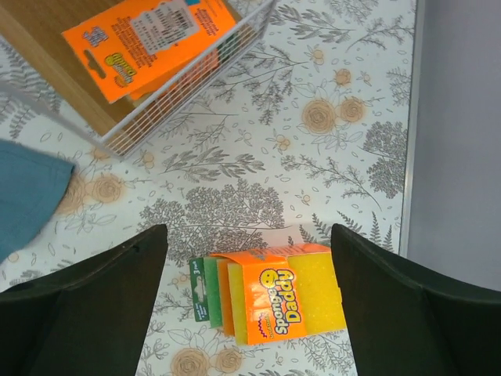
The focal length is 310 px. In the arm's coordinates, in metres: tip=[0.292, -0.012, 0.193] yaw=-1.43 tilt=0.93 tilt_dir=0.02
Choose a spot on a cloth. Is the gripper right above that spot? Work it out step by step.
Cloth: pixel (35, 178)
Spot straight below the gripper: (223, 217)
Error right in the image ~ -0.182 m
Error up in the image ~ 0.038 m
Image right, in the arm's axes = (cos(yaw), sin(yaw)) = (cos(-1.43), sin(-1.43)) = (0.140, -0.990)
Image up, in the arm's axes = (-sin(yaw), cos(yaw)) = (0.990, 0.140)
Move = error right * image right + error up * image up = -0.182 * (0.140, -0.990) + 0.038 * (0.990, 0.140) = (0.012, 0.185) m
Target = tip + move = (0.292, -0.012) + (0.012, 0.185) = (0.304, 0.173) m
Distance to move = sqrt(0.012**2 + 0.185**2) = 0.185 m
Lined up (within 0.02 m)? 0.185 >= 0.02, so no
